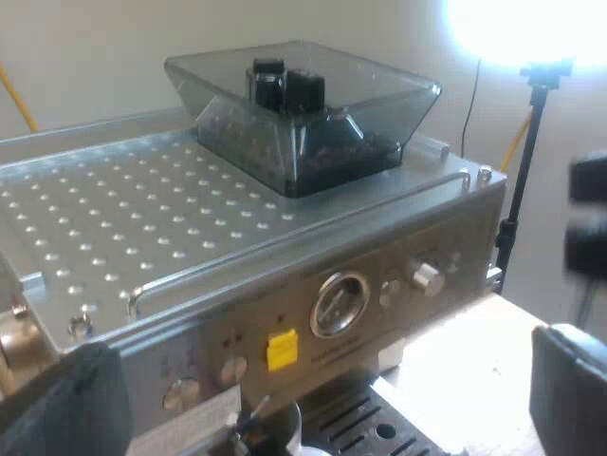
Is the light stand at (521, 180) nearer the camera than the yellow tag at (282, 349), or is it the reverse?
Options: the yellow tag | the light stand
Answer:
the yellow tag
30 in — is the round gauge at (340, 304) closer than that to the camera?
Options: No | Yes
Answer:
Yes
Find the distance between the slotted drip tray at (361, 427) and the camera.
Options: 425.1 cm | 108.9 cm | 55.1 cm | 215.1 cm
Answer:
55.1 cm
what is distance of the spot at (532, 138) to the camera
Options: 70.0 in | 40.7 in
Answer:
40.7 in
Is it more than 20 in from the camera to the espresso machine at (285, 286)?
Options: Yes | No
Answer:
No
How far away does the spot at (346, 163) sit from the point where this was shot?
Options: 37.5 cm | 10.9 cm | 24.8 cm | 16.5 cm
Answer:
37.5 cm
